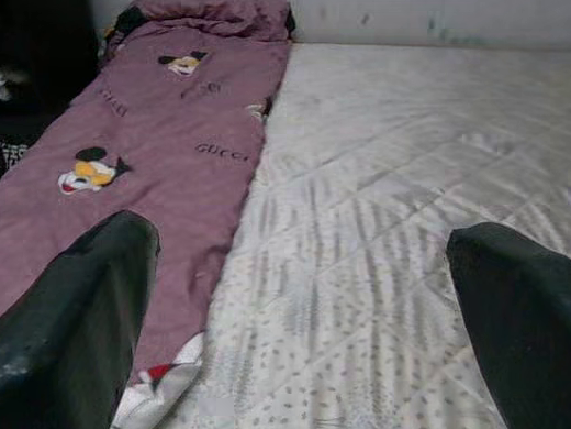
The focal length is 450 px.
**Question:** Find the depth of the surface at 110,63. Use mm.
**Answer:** ~1094 mm

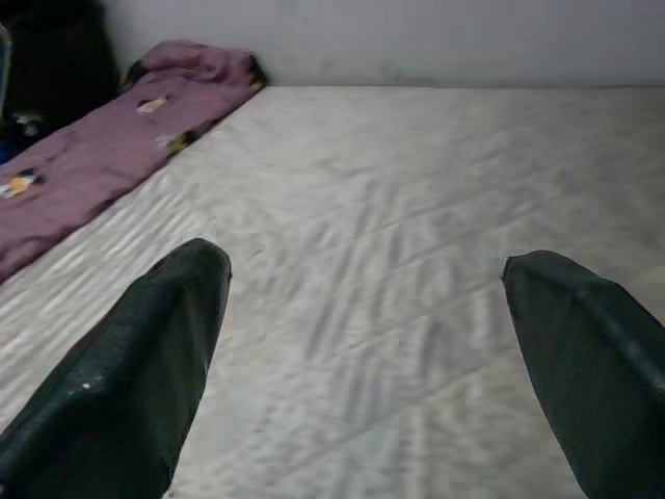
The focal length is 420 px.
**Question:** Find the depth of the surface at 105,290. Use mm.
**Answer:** ~651 mm

